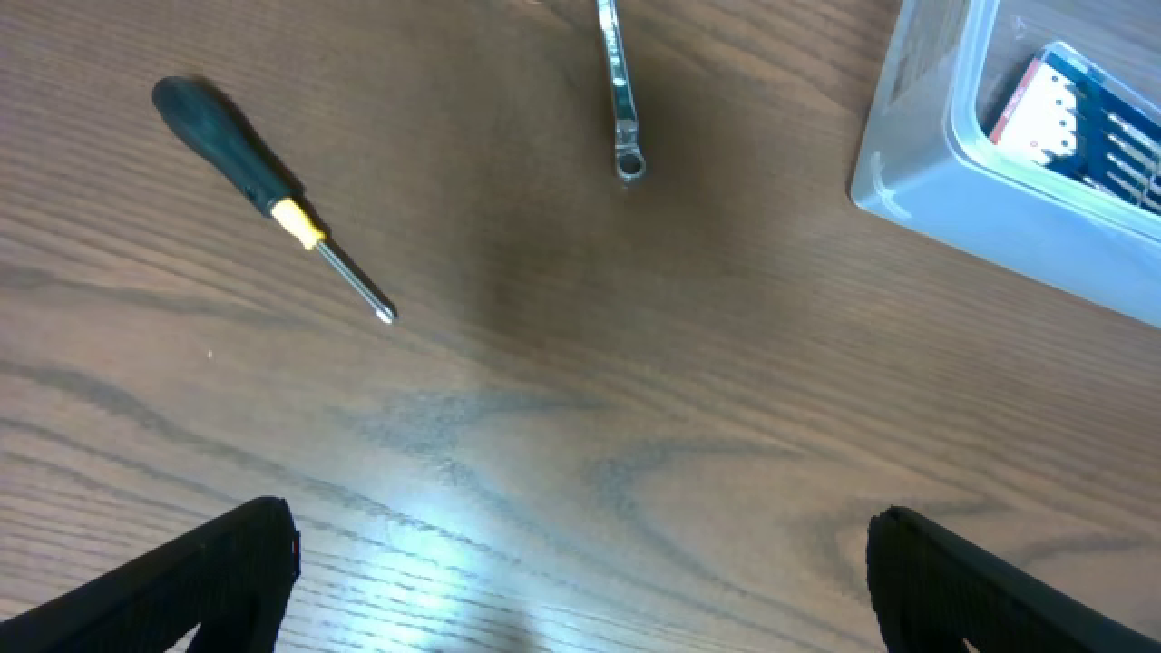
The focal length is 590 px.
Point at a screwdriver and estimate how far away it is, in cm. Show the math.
Location: (204, 118)
Edges: (164, 79), (394, 310)
Apparent span = sqrt((394 - 164)^2 + (310 - 79)^2) = 326 px
Real span: about 14.7 cm
Distance = focal length * real span / apparent span = 590 * 14.7 / 326 = 26.6 cm
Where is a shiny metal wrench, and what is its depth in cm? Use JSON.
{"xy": [630, 162], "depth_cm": 29.7}
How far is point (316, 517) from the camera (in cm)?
26.9
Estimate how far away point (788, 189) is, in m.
0.310
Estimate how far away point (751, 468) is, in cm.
29.4
